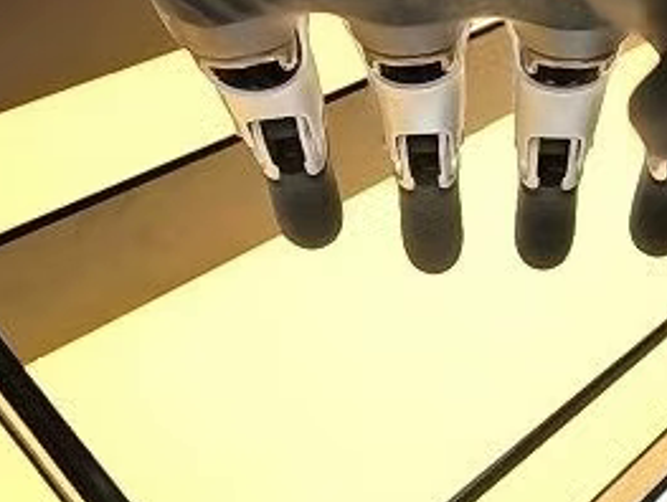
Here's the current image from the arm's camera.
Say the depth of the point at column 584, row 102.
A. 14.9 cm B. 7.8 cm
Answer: A. 14.9 cm
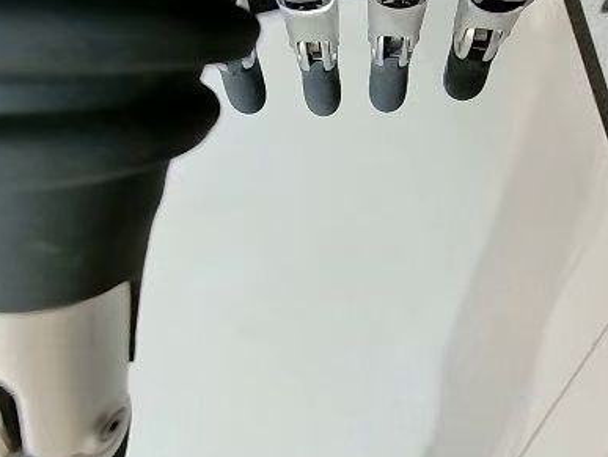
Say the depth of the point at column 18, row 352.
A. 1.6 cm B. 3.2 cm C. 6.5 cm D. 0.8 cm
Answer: C. 6.5 cm
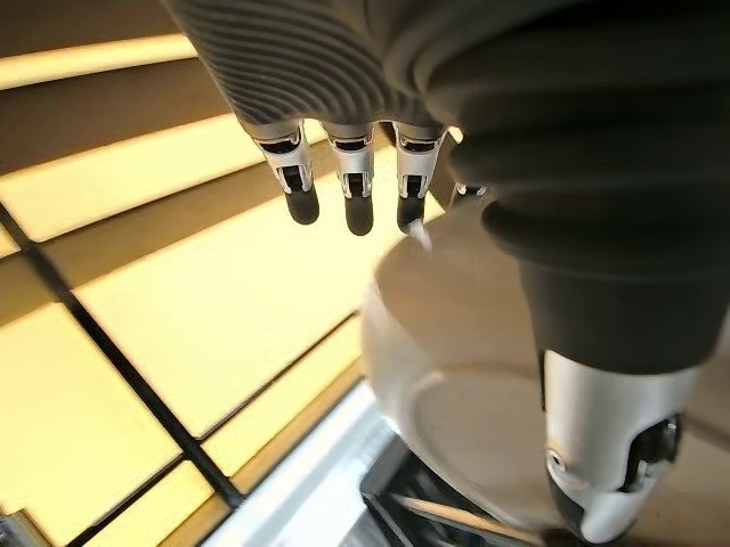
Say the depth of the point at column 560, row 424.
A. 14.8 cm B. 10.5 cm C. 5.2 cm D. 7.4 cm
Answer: D. 7.4 cm
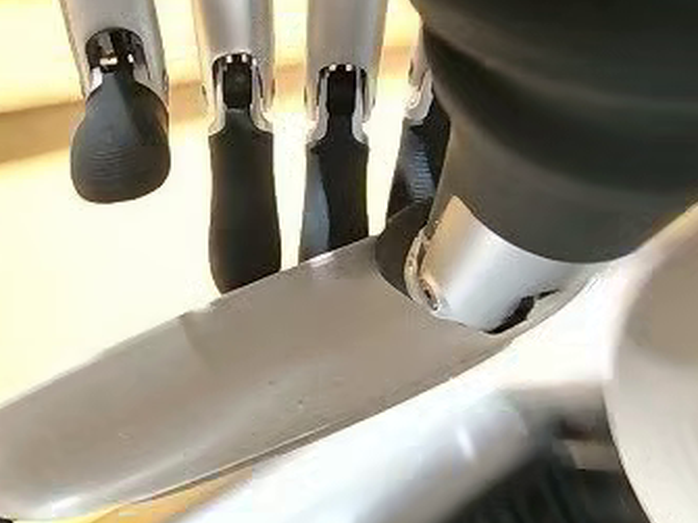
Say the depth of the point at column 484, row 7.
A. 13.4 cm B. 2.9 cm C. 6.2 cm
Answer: C. 6.2 cm
